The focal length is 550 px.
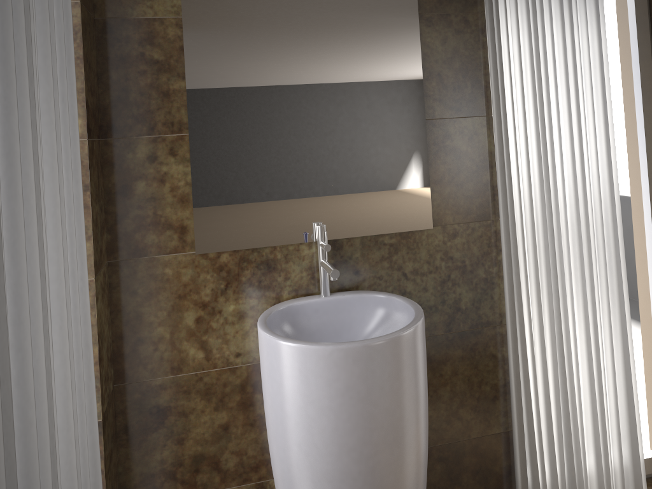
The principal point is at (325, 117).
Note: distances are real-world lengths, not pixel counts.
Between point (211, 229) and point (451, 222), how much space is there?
79 centimetres

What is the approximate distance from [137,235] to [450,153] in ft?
3.38

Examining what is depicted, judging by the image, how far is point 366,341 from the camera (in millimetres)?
1313

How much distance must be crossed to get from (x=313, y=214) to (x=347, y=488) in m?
0.73

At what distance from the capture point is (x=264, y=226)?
1701 millimetres

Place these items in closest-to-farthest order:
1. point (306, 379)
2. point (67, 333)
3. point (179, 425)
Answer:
1. point (67, 333)
2. point (306, 379)
3. point (179, 425)

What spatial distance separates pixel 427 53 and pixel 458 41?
121 millimetres

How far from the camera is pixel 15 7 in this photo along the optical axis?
0.75 meters

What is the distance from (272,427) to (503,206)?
989 millimetres

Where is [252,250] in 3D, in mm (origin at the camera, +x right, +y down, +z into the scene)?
(-227, 409, 1698)

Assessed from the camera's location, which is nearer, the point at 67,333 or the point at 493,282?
the point at 67,333

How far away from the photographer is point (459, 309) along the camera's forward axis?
184 cm

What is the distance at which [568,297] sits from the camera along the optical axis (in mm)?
1910

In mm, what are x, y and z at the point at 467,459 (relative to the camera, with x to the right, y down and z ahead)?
(469, 1135, 1829)

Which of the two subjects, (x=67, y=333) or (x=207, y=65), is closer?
(x=67, y=333)

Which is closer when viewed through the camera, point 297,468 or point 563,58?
point 297,468

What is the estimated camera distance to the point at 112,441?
152 cm

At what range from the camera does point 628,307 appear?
1959 millimetres

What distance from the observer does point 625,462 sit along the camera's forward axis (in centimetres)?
193

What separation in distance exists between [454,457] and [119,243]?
129cm

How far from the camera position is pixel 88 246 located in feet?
4.61

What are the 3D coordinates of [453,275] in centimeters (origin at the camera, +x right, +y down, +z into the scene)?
(43, 53, 184)

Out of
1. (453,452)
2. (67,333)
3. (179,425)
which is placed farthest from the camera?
(453,452)
